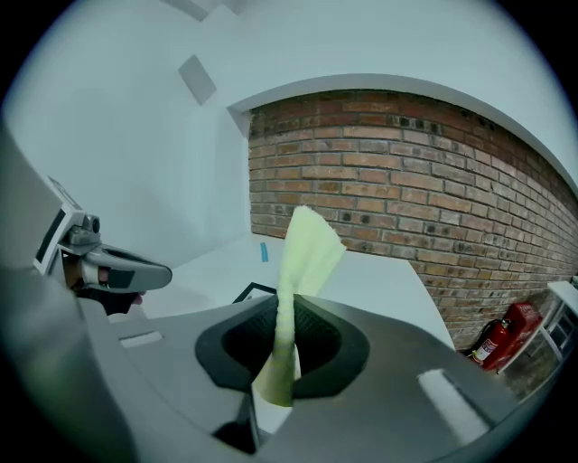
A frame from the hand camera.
I'm wondering how far the point at (194, 237) is from the point at (396, 225). I need it in centimeters.
=> approximately 81.4 centimeters
I'm checking: the point at (405, 199) further than 80 centimeters from the camera? Write 1 for yes and 0 for no.
=> 0
Please report the distance between the lens and the point at (414, 233). I need it in centimeters.
=> approximately 43.7 centimeters
Which is more close to camera, the point at (349, 130) or the point at (202, 307)?
=> the point at (202, 307)
What depth would a depth sensor at the camera report for the point at (369, 149) (centimeters)?
=> approximately 43.8 centimeters
At what distance from the camera does the point at (194, 237) appear (centimeters)?
=> approximately 48.3 centimeters
Compute the depth of the point at (396, 225) in camera coordinates. I need it in centimeters.
=> approximately 46.4 centimeters
Now find how far the point at (369, 149) is from the point at (202, 307). I need it in centimeters.
=> approximately 73.9 centimeters
